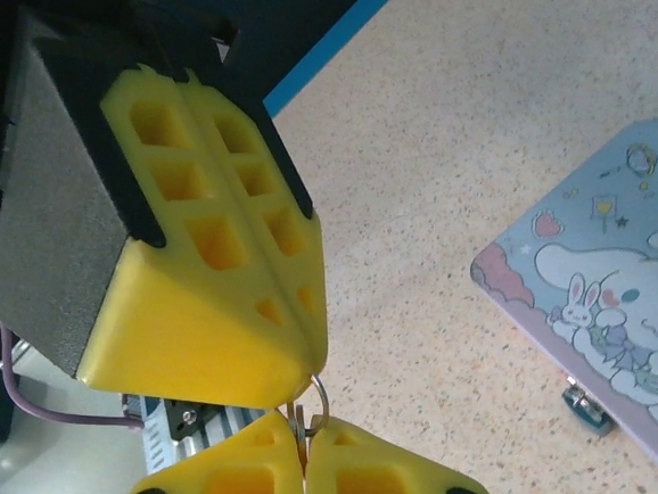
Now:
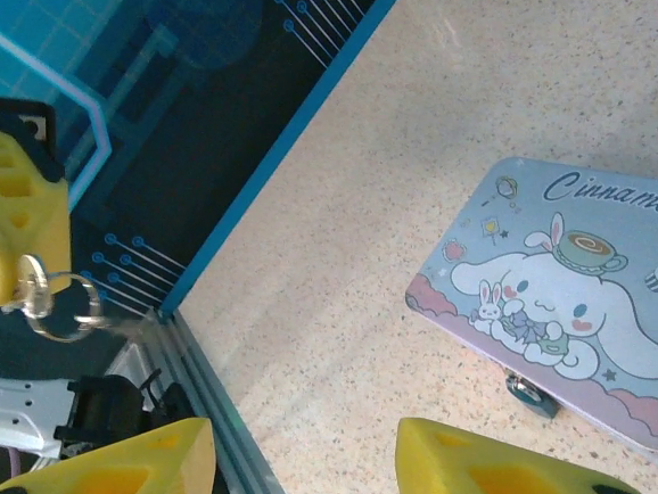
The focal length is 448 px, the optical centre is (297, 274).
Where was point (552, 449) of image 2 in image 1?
[592, 468]
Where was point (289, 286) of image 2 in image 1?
[324, 205]
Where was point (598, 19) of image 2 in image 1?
out of view
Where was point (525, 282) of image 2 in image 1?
[635, 292]
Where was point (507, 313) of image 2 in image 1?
[600, 324]
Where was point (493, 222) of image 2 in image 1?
[610, 202]
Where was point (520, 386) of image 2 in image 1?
[583, 402]
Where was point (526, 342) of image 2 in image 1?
[618, 366]
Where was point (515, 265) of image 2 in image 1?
[626, 266]
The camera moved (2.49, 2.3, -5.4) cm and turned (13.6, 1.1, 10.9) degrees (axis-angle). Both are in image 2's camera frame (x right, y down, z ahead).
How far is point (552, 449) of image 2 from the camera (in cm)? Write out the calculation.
Match in image 1: (592, 468)
Lens distortion: small
Without the rotation = (592, 468) rotated by (-13.6, -1.1, -10.9) degrees = (662, 537)
Disparity in x = 662 - 552 = 110 px
Pixels from centre = 662 - 297 = 365 px
Depth = (focal length * move right - pixels from centre * move ahead) / disparity = (448 * 2.49 - 365 * (-5.4)) / 110 = (1115.52 - (-1971)) / 110 = 3086.52 / 110 = 28.1 cm
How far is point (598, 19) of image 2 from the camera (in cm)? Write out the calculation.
Match in image 1: out of view, so can't triangulate
Depth: about 40.9 cm
